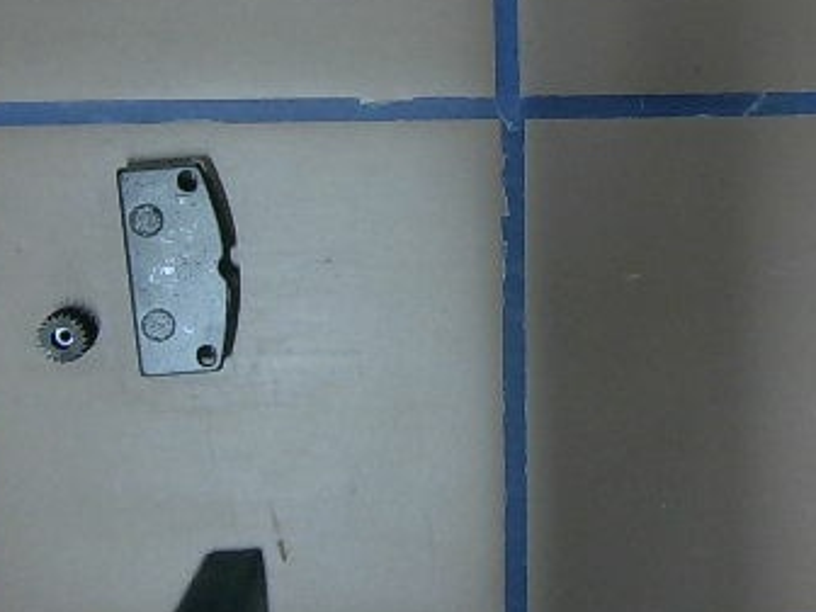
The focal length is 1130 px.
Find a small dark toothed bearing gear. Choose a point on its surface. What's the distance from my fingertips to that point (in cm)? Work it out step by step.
Where the fingertips would meet: at (603, 566), depth ~ 16.0 cm
Small dark toothed bearing gear: at (69, 329), depth ~ 47.3 cm
Forward = object depth - fingertip depth = 47.3 - 16.0 = 31.3 cm
Right of the fingertips ~ -20.0 cm
Down from the fingertips ~ 1.2 cm
Distance = sqrt(forward**2 + right**2 + down**2) = sqrt(31.3**2 + (-20.0)**2 + 1.2**2) = 37.2 cm
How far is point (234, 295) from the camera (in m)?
0.478
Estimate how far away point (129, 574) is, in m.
0.497
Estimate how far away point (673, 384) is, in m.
0.492
